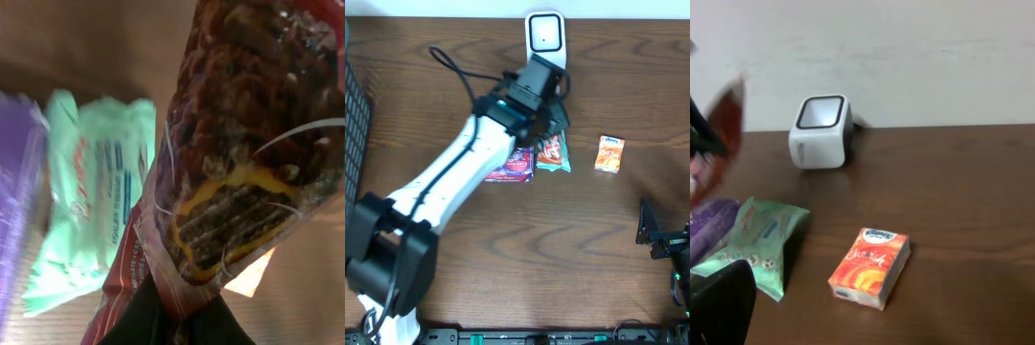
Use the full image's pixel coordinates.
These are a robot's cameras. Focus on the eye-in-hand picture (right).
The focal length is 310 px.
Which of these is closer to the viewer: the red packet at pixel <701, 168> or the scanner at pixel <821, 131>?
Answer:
It looks like the red packet is nearer.
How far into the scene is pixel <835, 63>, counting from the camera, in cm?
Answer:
58.4 cm, roughly.
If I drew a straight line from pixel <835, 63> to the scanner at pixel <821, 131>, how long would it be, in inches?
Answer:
approx 6.7 in
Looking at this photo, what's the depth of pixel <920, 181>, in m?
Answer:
0.436 m or so.
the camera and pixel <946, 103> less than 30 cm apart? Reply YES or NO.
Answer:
NO
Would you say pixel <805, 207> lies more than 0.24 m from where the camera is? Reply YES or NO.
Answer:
YES
